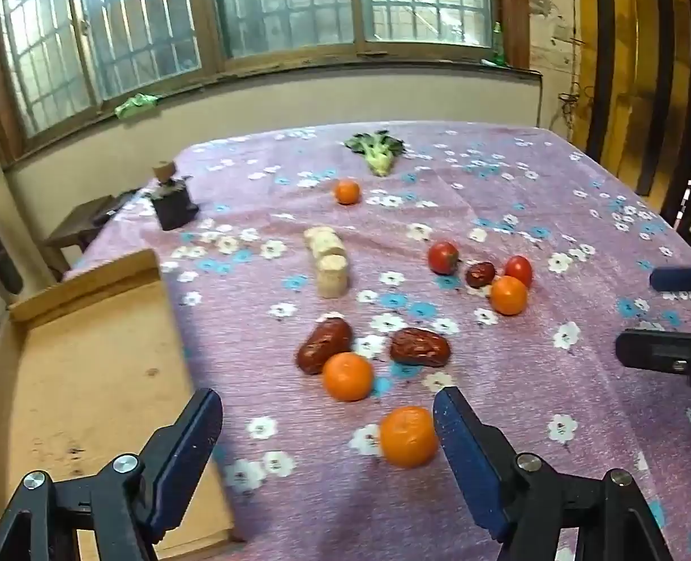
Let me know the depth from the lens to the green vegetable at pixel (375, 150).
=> Around 54 centimeters
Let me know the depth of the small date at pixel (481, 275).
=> Around 30 centimeters
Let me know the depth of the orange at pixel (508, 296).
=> Around 27 centimeters
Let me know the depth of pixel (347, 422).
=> Around 21 centimeters
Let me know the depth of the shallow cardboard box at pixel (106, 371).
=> Around 24 centimeters
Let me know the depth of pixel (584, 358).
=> Around 23 centimeters
